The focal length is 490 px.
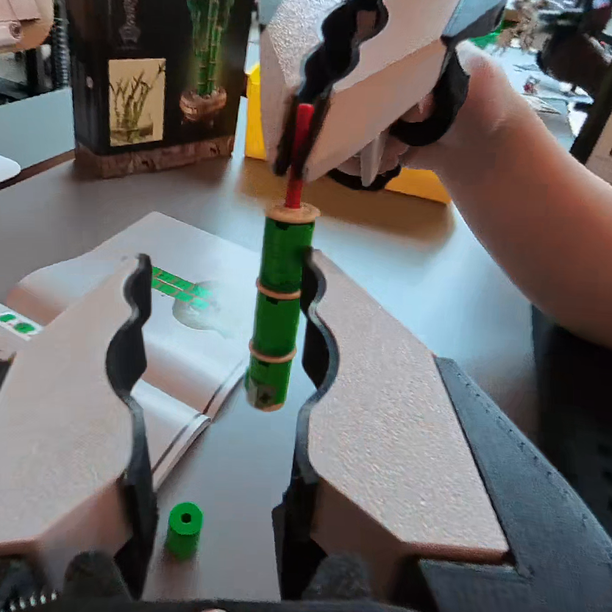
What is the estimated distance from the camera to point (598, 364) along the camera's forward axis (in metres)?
0.403

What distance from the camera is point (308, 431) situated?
7.9 centimetres

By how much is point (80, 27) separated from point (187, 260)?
0.248 meters

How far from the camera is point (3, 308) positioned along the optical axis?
0.999 ft

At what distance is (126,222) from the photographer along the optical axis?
444 mm

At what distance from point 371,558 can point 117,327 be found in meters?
0.062

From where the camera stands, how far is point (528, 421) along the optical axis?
366 mm

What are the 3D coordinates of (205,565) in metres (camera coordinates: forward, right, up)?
(0.229, -0.049, -0.123)

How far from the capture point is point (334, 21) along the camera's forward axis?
0.582 ft

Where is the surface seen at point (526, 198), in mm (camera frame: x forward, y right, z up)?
(330, 132, 67)

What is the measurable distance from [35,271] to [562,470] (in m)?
0.371

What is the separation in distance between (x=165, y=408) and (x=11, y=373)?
20.8 cm

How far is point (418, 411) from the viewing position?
86 mm

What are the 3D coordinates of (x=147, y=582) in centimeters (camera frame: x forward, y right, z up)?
(21.5, -7.3, -12.5)

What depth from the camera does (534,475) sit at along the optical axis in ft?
0.254

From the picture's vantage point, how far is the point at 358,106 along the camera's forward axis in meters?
0.147

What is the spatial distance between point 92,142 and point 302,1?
0.382m

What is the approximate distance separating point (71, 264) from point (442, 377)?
1.153 feet
